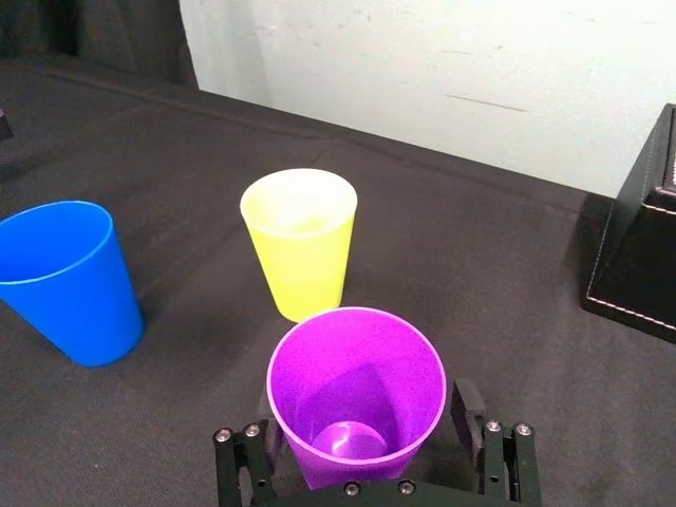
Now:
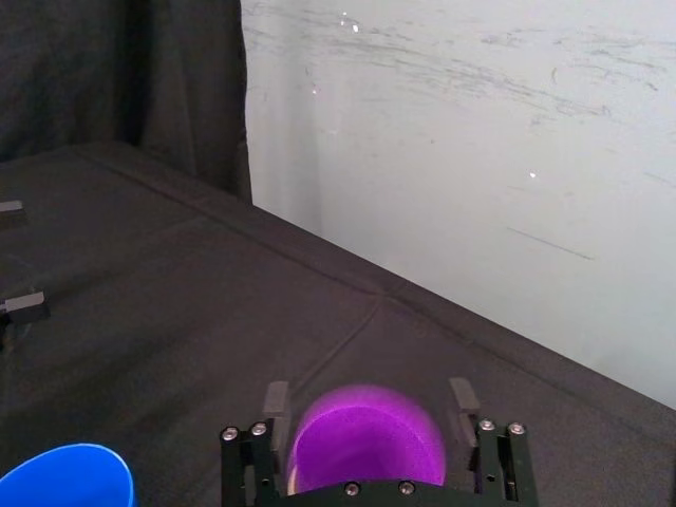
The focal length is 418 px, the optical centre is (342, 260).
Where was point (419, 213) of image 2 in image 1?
[366, 97]
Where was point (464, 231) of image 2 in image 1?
[409, 107]
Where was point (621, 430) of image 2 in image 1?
[536, 204]
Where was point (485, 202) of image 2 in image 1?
[424, 72]
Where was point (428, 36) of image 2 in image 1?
out of view
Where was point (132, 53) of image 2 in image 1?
out of view
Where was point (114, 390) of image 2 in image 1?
hidden
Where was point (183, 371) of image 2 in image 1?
[151, 208]
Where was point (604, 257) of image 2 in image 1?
[535, 105]
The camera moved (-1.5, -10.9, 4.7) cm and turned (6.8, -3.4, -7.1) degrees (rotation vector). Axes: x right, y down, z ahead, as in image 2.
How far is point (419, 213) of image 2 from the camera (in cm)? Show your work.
Match in image 1: (366, 97)
Lens distortion: small
With the camera's turn undone = (366, 97) rotated by (-6.8, 3.4, 7.1) degrees = (406, 156)
Shift in y = 156 - 213 = -57 px
Pixels from centre = 156 - 260 = -104 px
Depth = (focal length * move down - pixels from centre * move ahead) / shift = (418 * (-10.9) - (-104) * 4.7) / (-57) = (-4556.2 - (-488.8)) / (-57) = -4067.4 / (-57) = 71.4 cm
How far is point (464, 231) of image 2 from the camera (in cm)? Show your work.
Match in image 1: (409, 107)
Lens distortion: small
With the camera's turn undone = (409, 107) rotated by (-6.8, 3.4, 7.1) degrees = (447, 170)
Shift in y = 170 - 231 = -61 px
Pixels from centre = 170 - 260 = -90 px
Depth = (focal length * move down - pixels from centre * move ahead) / shift = (418 * (-10.9) - (-90) * 4.7) / (-61) = (-4556.2 - (-423)) / (-61) = -4133.2 / (-61) = 67.8 cm
